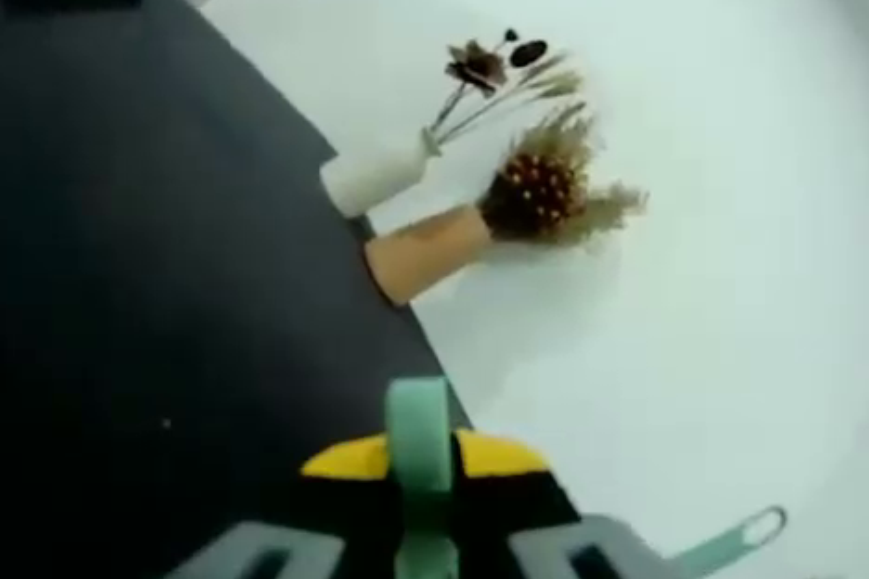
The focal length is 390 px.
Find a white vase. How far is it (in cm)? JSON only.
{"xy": [361, 179], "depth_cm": 43.4}
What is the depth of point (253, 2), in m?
0.679
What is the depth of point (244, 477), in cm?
10.6
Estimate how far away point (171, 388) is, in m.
0.097
